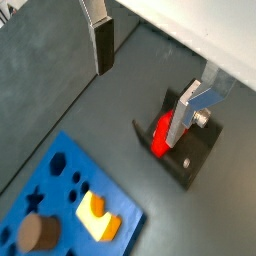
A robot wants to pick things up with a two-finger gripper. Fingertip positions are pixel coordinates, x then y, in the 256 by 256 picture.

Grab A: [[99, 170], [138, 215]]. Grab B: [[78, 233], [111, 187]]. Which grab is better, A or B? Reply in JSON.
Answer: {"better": "B", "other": "misses"}

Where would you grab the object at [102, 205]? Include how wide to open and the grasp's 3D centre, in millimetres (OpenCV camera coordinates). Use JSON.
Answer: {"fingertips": [[90, 237], [108, 204]], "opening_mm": 45, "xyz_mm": [-39, 107, 243]}

